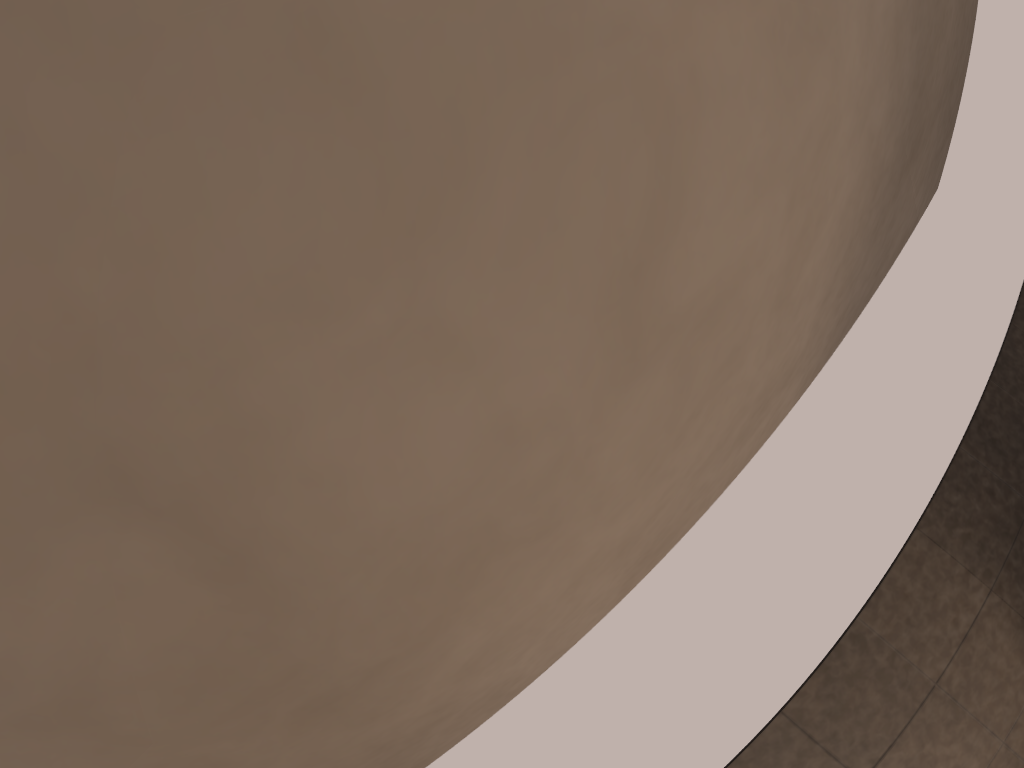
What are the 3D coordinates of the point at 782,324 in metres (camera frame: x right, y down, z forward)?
(0.726, -0.160, 1.297)

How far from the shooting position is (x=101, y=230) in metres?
0.263

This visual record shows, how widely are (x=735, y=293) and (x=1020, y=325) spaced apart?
239.8 centimetres

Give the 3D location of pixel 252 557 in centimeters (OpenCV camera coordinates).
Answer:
(-28.4, 19.0, 51.4)

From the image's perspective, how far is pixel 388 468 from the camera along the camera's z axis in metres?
0.584

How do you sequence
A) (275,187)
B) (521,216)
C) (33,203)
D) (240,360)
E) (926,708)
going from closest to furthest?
(33,203), (275,187), (240,360), (521,216), (926,708)

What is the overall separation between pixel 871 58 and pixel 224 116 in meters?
1.284

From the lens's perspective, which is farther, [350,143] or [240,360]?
[240,360]

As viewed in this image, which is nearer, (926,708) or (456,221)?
(456,221)

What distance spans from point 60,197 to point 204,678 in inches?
24.84

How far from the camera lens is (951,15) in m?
1.170

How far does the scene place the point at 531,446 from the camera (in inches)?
30.07

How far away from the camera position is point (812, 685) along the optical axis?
1479 mm

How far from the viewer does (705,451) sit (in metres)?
1.429

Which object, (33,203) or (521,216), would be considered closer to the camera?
(33,203)

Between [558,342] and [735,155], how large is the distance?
15.73 inches

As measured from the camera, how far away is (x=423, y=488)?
64.9cm

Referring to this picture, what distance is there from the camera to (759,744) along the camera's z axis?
1.426 meters

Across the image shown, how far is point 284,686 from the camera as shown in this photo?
2.304 ft

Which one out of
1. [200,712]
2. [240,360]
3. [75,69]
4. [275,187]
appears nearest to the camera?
[75,69]

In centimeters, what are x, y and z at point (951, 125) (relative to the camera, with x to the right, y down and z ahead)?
(242.6, -142.7, 197.6)

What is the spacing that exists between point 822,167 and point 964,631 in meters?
1.806

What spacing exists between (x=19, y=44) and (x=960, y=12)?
2.759 meters
